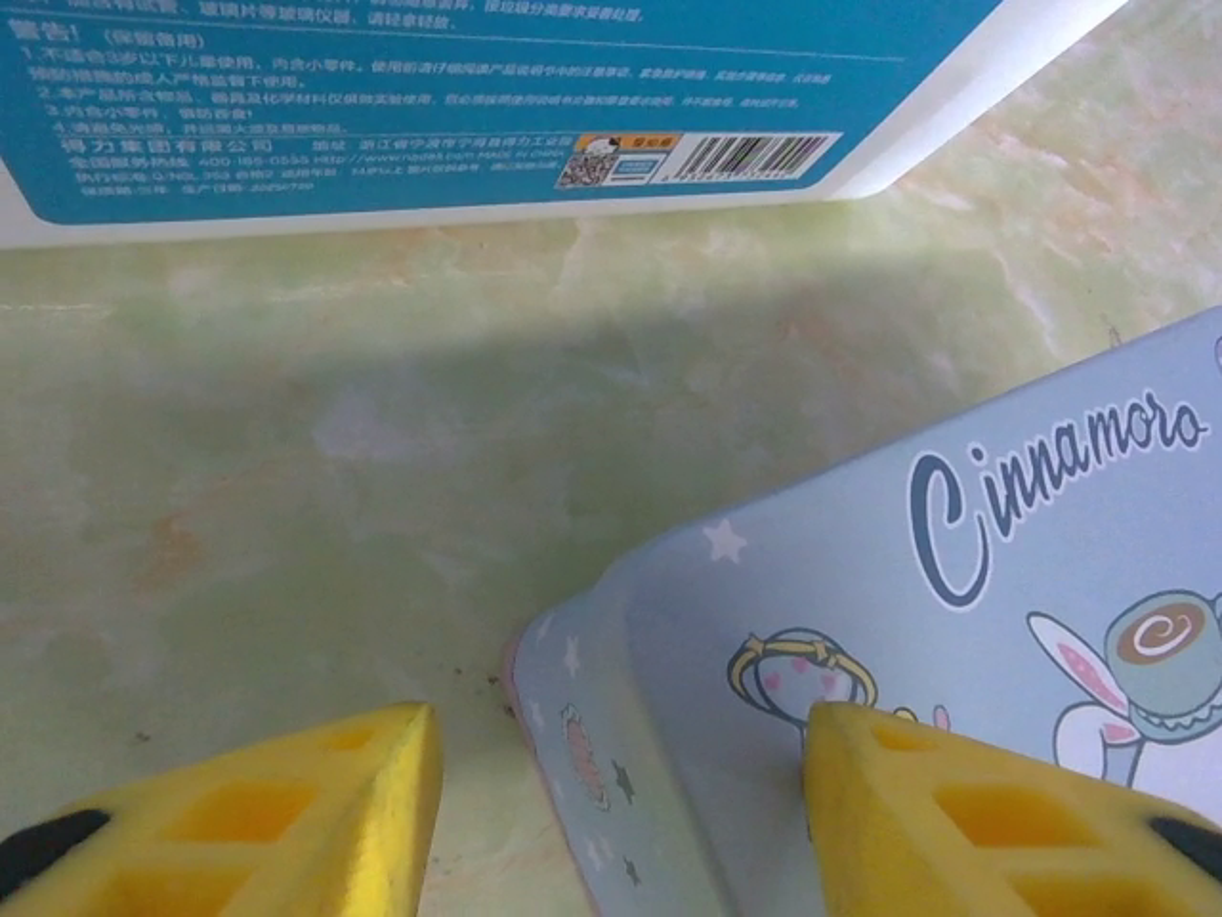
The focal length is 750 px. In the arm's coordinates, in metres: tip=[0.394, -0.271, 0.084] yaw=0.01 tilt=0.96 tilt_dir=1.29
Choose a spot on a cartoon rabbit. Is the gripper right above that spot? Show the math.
Cartoon rabbit: pixel (1156, 677)
Going straight down, the gripper lands at: (619, 692)
Error right in the image ≈ 0.090 m
Error up in the image ≈ 0.006 m
Image right, in the arm's axes = (cos(yaw), sin(yaw)) = (cos(0.01), sin(0.01)) = (1.000, 0.010)
Image up, in the arm's axes = (-sin(yaw), cos(yaw)) = (-0.010, 1.000)
Move = error right × image right + error up × image up = 0.090 × (1.000, 0.010) + 0.006 × (-0.010, 1.000) = (0.090, 0.007) m
New position = tip + move = (0.394, -0.271) + (0.090, 0.007) = (0.484, -0.264) m
Length of the move = √(0.090² + 0.007²) = 0.090 m
Lined up (within 0.02 m)? 0.090 ≥ 0.02, so no
